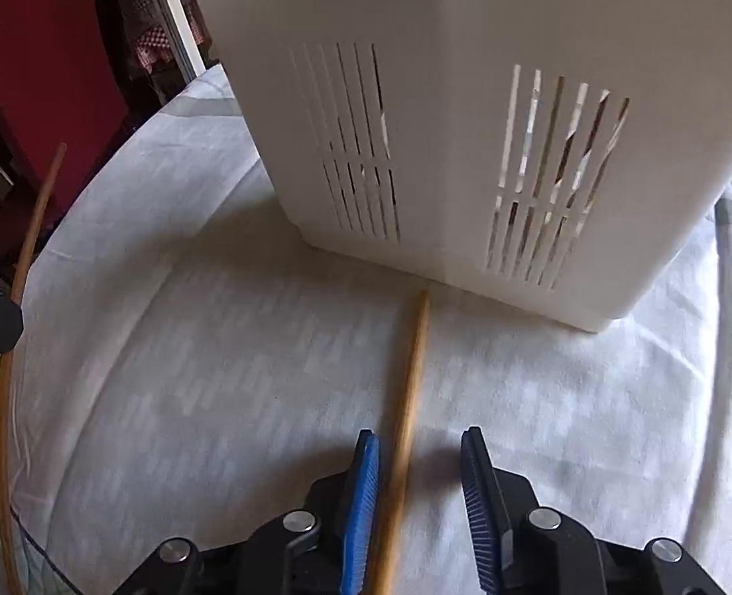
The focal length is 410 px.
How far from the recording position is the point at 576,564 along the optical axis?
5.3 centimetres

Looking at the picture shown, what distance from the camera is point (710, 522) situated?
0.089 metres

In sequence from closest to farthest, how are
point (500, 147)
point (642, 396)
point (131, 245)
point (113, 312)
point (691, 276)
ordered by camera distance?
point (500, 147), point (642, 396), point (691, 276), point (113, 312), point (131, 245)

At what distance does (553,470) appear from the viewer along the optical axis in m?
0.113

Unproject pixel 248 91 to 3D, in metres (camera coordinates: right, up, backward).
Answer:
(-0.036, 0.061, -0.106)

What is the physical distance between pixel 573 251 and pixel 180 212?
0.631ft

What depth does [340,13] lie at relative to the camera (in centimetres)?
7.2

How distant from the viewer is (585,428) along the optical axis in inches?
4.64

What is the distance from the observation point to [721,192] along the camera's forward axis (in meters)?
0.064

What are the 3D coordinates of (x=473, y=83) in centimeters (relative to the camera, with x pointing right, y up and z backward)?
(2.1, 4.5, -7.5)

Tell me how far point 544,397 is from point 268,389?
0.321 feet

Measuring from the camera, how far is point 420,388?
0.444 feet

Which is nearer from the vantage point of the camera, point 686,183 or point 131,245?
point 686,183

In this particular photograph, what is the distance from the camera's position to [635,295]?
0.105 meters

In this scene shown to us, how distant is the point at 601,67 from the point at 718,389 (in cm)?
13.5

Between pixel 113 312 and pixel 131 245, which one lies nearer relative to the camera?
pixel 113 312

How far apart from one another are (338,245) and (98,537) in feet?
0.528

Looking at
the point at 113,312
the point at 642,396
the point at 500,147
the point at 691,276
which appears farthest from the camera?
the point at 113,312

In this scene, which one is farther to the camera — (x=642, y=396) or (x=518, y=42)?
(x=642, y=396)

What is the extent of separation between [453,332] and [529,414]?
0.040m

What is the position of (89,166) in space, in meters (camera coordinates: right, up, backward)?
(-0.721, 0.358, -0.844)

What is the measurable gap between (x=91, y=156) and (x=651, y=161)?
116.0 centimetres

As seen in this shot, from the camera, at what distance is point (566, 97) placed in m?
0.067
